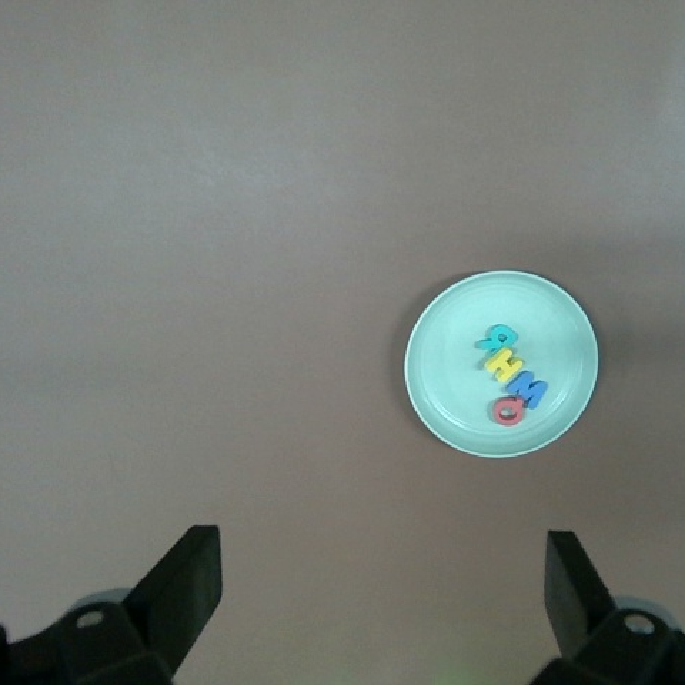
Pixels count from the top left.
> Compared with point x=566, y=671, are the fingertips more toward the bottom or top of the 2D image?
top
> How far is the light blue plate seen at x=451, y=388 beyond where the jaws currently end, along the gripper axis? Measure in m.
0.433
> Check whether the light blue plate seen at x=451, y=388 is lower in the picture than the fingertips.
no
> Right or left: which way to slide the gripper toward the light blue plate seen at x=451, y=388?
right
